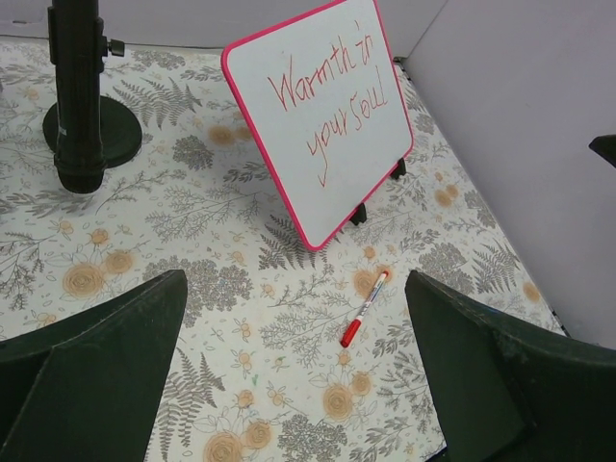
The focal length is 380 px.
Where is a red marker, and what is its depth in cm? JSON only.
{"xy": [356, 322], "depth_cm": 51.1}
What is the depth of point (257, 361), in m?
0.45
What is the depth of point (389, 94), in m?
0.65
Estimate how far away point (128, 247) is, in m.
0.45
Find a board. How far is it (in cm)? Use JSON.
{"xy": [313, 81], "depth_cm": 50.6}
